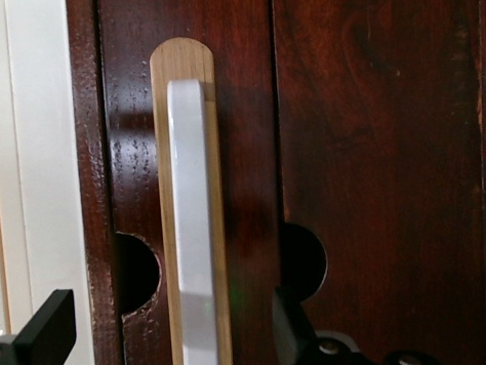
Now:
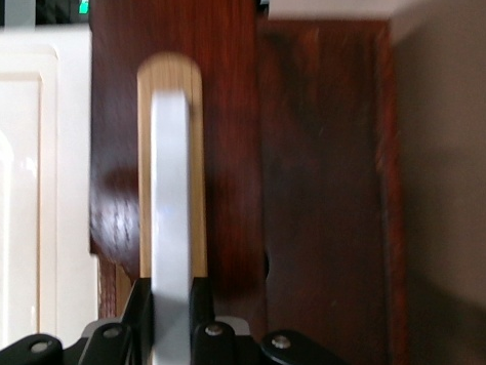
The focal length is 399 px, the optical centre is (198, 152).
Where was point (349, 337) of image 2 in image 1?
[431, 351]
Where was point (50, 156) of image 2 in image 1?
[5, 124]
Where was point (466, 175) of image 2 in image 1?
out of view
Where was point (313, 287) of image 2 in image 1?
[384, 289]
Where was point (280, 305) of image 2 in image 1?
[340, 314]
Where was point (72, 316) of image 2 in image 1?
hidden
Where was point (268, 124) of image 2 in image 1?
[321, 64]
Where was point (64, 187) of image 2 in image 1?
[29, 167]
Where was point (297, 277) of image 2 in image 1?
[364, 277]
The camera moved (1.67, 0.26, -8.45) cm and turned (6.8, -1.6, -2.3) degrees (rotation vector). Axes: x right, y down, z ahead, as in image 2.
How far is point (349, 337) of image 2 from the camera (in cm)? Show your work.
Match in image 1: (431, 351)
Lens distortion: small
Without the rotation = (431, 351) rotated by (-6.8, 1.6, 2.3) degrees = (454, 429)
Shift in x = 454 − 349 = 105 px
Pixels from centre = 454 − 198 = 256 px
Depth = (focal length × move right − pixels from centre × move ahead) ÷ shift = (399 × 1.67 − 256 × (-8.45)) ÷ 105 = (666.33 − (-2163.2)) ÷ 105 = 2829.53 ÷ 105 = 26.9 cm
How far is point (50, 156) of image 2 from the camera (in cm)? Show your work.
Match in image 1: (5, 124)
Lens distortion: small
Without the rotation = (5, 124) rotated by (-6.8, 1.6, 2.3) degrees = (19, 164)
Shift in x = 19 − 50 = -31 px
Pixels from centre = 19 − 198 = -179 px
Depth = (focal length × move right − pixels from centre × move ahead) ÷ shift = (399 × 1.67 − (-179) × (-8.45)) ÷ (-31) = (666.33 − 1512.55) ÷ (-31) = -846.22 ÷ (-31) = 27.3 cm
